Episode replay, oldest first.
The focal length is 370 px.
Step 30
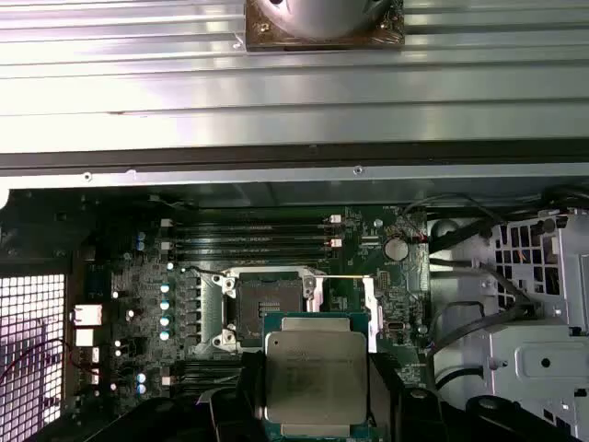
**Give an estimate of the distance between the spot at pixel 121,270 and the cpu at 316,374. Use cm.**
24.5 cm.

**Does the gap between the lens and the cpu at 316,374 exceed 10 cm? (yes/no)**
Yes.

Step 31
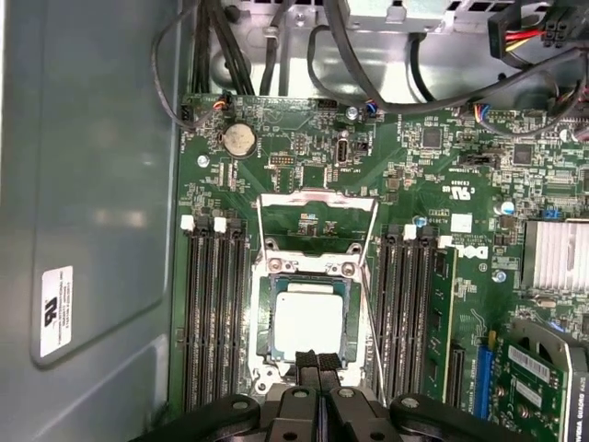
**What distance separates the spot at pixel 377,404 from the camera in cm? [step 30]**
13.4 cm.

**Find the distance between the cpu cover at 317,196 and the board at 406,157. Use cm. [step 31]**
6.2 cm.

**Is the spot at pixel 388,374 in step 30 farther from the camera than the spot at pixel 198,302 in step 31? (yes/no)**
No.

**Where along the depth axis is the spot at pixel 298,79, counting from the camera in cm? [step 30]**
36.8 cm.

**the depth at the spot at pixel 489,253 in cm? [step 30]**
33.8 cm.

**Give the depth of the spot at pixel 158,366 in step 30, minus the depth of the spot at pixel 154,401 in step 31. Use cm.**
8.6 cm.

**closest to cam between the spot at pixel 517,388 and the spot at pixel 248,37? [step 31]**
The spot at pixel 517,388.

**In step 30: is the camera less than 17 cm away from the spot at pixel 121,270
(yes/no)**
No.

